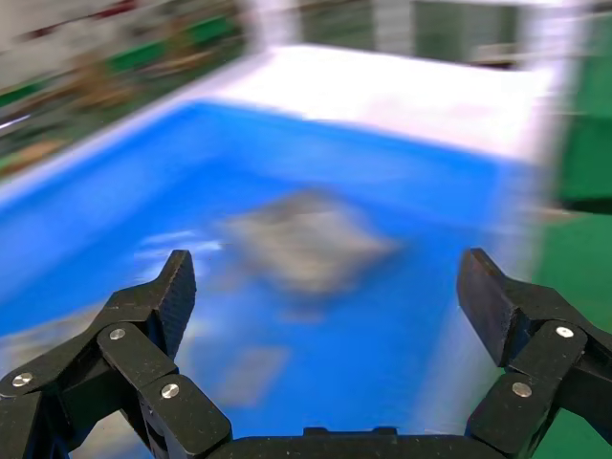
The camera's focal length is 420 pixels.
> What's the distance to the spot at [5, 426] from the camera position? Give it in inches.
The depth is 3.1 inches.
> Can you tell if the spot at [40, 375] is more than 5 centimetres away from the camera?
yep
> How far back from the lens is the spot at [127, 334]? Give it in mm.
The camera is 105 millimetres from the spot at [127, 334].
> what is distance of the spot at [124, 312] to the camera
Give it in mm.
Its depth is about 117 millimetres.
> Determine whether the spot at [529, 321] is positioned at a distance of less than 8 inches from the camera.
yep
